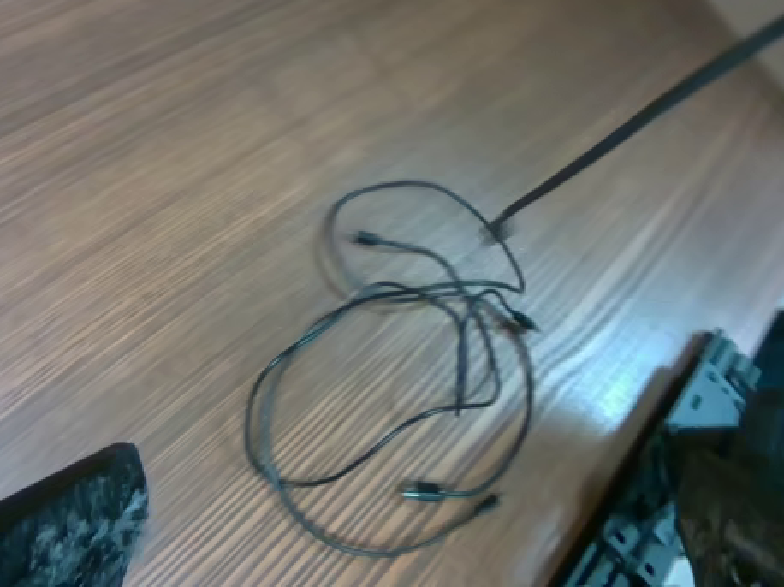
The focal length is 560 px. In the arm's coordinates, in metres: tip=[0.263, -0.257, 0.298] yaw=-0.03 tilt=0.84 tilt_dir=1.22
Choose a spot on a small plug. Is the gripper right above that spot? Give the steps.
Small plug: pixel (423, 492)
Spot straight below the gripper: (262, 469)
Gap right in the image ≈ 0.117 m
Gap up in the image ≈ -0.016 m
Image right, in the arm's axes = (cos(yaw), sin(yaw)) = (cos(-0.03), sin(-0.03)) = (1.000, -0.030)
Image up, in the arm's axes = (-sin(yaw), cos(yaw)) = (0.030, 1.000)
Move = gap right × image right + gap up × image up = 0.117 × (1.000, -0.030) + (-0.016) × (0.030, 1.000) = (0.117, -0.020) m
New position = tip + move = (0.263, -0.257) + (0.117, -0.020) = (0.380, -0.277) m
Distance to move = √(0.117² + (-0.020)²) = 0.119 m
Lined up (within 0.02 m)? 0.119 ≥ 0.02, so no
